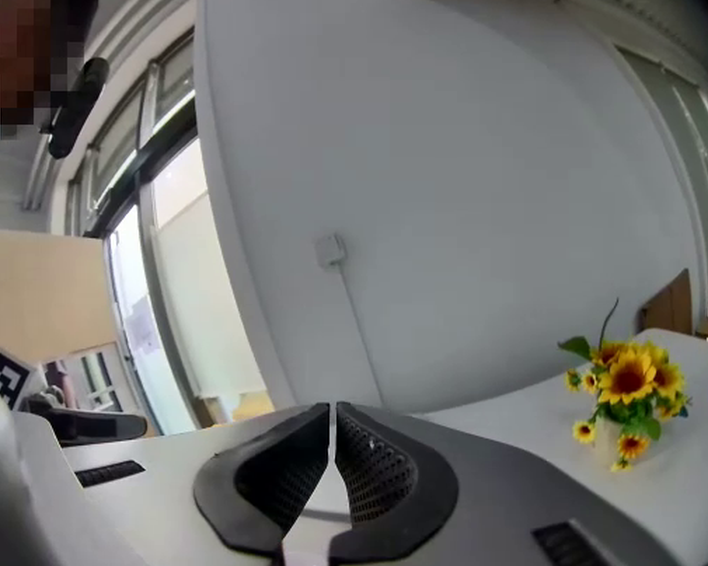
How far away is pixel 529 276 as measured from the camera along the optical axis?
532mm

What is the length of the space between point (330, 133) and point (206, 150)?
0.525m

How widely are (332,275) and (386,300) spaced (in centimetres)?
17.0

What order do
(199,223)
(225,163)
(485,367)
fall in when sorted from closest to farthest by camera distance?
1. (485,367)
2. (225,163)
3. (199,223)

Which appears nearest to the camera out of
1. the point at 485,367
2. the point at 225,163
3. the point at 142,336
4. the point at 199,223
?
the point at 485,367

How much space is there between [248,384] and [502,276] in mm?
1268

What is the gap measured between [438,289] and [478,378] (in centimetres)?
29.6

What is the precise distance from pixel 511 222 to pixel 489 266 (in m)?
0.149

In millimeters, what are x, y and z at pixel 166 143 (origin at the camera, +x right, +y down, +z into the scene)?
(-1303, -1054, 1057)

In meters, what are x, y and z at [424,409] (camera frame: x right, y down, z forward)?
(0.222, 0.381, 0.571)

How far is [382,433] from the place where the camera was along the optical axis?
7.1cm

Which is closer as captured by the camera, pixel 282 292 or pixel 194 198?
pixel 282 292

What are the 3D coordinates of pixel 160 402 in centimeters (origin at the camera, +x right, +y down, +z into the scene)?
(-159.2, 96.6, 116.9)

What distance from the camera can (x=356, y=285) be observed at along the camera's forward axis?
0.611m

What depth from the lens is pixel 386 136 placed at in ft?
1.935

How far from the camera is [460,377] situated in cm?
55.8

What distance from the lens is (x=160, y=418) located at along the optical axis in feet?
3.863

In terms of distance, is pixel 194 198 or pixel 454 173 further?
pixel 194 198

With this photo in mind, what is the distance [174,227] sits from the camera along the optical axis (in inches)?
44.02

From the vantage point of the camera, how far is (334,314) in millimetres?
620

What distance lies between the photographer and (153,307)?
106.6 centimetres

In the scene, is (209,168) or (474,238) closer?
(474,238)

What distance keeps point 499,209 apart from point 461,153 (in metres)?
0.195
